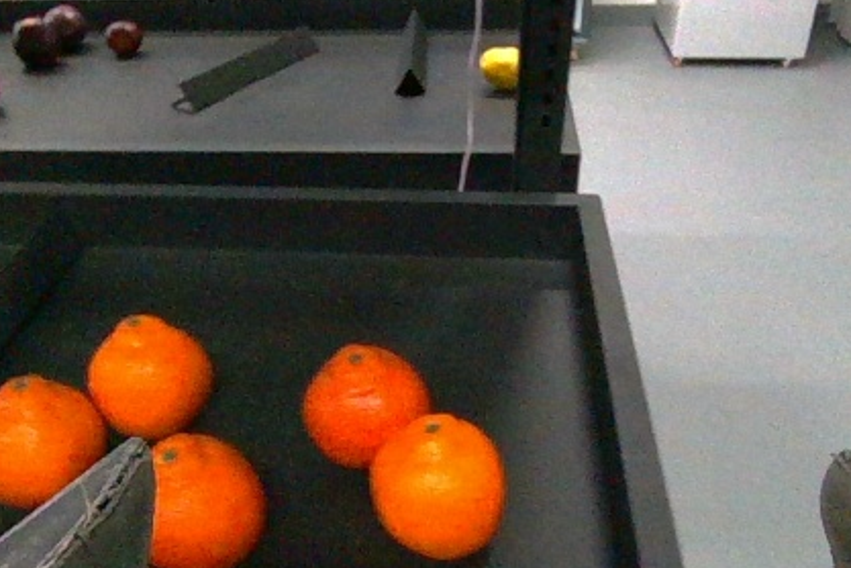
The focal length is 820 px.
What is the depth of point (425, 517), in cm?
52.9
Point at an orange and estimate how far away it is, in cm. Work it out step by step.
Pixel: (437, 483)
Edges: (408, 423), (473, 553)
Apparent size = √((473 - 408)² + (553 - 423)²) = 145 px
Actual size ≈ 9.7 cm
Distance from the camera = focal length × actual size / apparent size = 820 × 9.7 / 145 = 54.9 cm
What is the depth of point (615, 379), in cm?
65.0
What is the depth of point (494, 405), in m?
0.714
